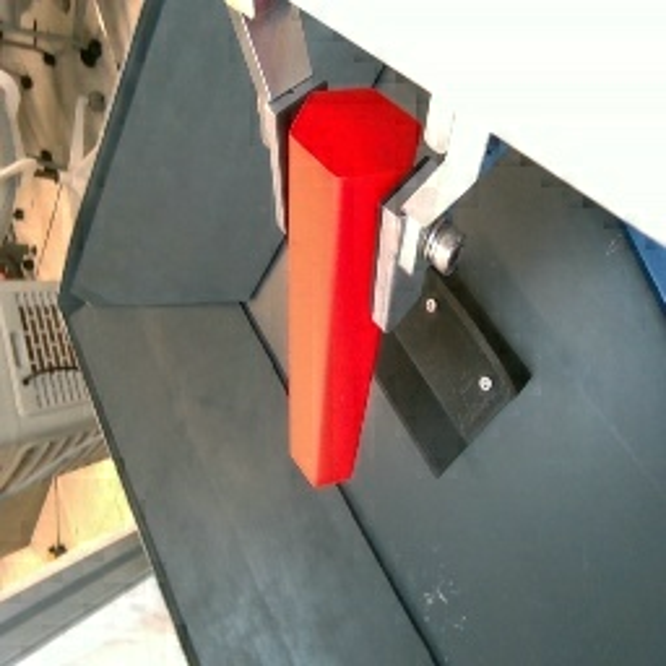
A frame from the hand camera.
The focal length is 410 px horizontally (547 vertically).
> I need to know: is the surface at [295, 157] nearer the camera than the surface at [571, 123] is?
No.
> Work out how far the surface at [318, 519] is from the camera's viewpoint. In m, please. Reply in plain English.
About 0.467 m from the camera.
> What's the distance from my viewpoint to the surface at [115, 79]? In m, please. Reply in plain English.
That's 1.899 m.
> I want to know how far the surface at [32, 227] is from the camera. In m, please. Reply in plain English.
2.573 m or so.
> Is the surface at [625, 258] less than 0.64 m from the camera?
Yes.
